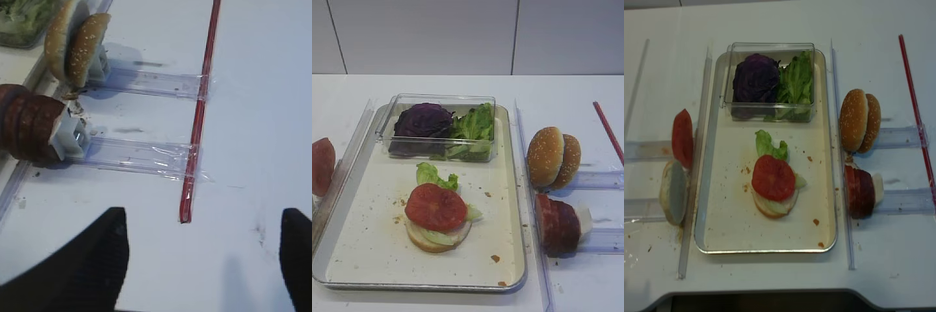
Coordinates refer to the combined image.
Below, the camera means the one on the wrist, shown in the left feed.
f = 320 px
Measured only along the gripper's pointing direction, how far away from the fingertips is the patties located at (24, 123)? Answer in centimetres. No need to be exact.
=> 17
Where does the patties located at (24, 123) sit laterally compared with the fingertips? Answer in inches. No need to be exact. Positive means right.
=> -6
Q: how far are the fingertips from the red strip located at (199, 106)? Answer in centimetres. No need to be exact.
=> 27
